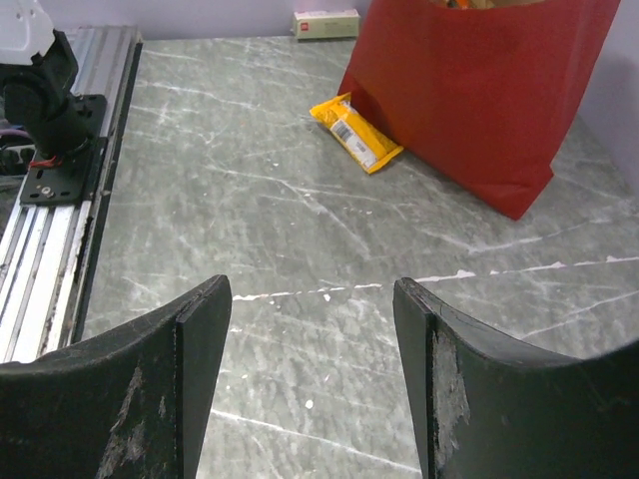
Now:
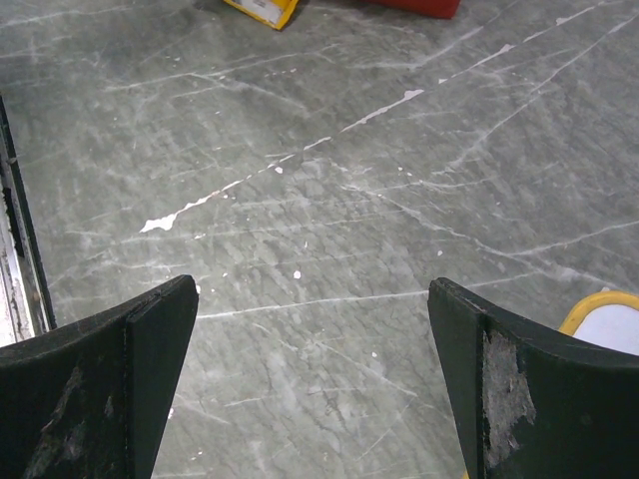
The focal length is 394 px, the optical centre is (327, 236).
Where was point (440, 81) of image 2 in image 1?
[492, 272]
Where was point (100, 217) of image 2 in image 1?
[157, 275]
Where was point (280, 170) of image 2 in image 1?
[327, 297]
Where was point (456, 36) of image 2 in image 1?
[517, 237]
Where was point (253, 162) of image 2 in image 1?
[306, 280]
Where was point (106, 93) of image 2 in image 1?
[206, 169]
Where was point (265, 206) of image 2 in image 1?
[303, 325]
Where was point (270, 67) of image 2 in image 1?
[350, 202]
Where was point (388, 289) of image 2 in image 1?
[387, 454]
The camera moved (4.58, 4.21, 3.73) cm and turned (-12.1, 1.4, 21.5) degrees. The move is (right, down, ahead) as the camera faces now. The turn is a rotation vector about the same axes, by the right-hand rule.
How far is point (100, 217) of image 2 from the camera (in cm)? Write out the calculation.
In image 1: (157, 275)
Lens distortion: small
Corrected for the turn = (157, 275) rotated by (12.1, -1.4, -21.5) degrees = (159, 255)
Shift in x = 159 - 100 = 59 px
Pixels from centre = 159 - 327 = -168 px
Depth = (focal length × move right - pixels from centre × move ahead) / shift = (394 × 4.58 - (-168) × 3.73) / 59 = (1804.52 - (-626.64)) / 59 = 2431.16 / 59 = 41.2 cm
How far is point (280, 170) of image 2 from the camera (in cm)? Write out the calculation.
In image 1: (327, 297)
Lens distortion: small
Corrected for the turn = (327, 297) rotated by (12.1, -1.4, -21.5) degrees = (324, 213)
Shift in x = 324 - 280 = 44 px
Pixels from centre = 324 - 327 = -3 px
Depth = (focal length × move right - pixels from centre × move ahead) / shift = (394 × 4.58 - (-3) × 3.73) / 44 = (1804.52 - (-11.19)) / 44 = 1815.71 / 44 = 41.3 cm
